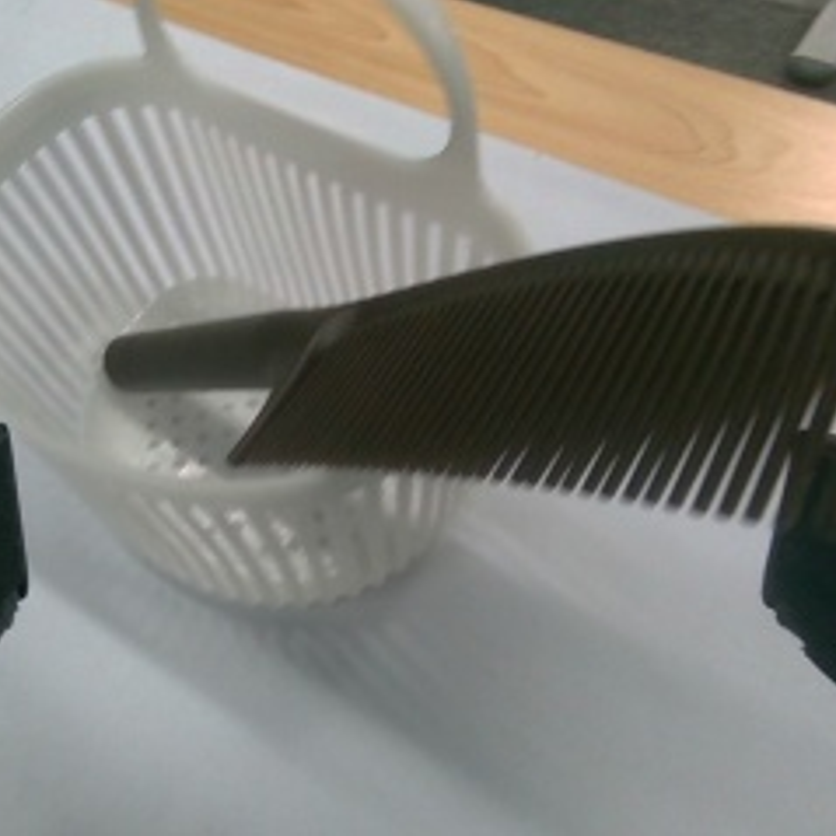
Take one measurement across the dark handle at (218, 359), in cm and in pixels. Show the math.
Physical span ≈ 1.6 cm
Endpoints: (217, 322), (220, 385)
Apparent span = √((220 - 217)² + (385 - 322)²) = 63 px
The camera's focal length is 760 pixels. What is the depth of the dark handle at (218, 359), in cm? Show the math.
Distance = focal length · physical span / apparent span = 760 · 1.6 / 63 = 19.3 cm
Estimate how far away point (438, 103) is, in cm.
33.7
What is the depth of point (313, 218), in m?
0.20
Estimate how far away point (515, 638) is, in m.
0.20
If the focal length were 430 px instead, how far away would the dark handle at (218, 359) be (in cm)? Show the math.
Distance = focal length · physical span / apparent span = 430 · 1.6 / 63 = 10.9 cm
